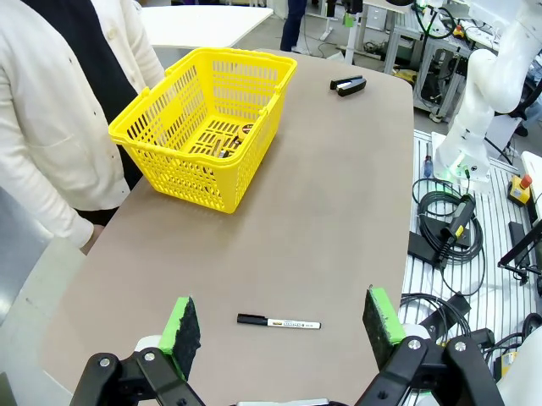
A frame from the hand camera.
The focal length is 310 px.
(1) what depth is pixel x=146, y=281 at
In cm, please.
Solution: ~52 cm.
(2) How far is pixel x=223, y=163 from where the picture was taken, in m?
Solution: ~0.43 m.
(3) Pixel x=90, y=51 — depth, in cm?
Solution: ~47 cm.
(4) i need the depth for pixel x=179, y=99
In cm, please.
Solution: ~64 cm.
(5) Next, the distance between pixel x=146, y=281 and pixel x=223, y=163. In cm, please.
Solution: ~27 cm.
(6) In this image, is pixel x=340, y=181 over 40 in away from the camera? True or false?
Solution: False.
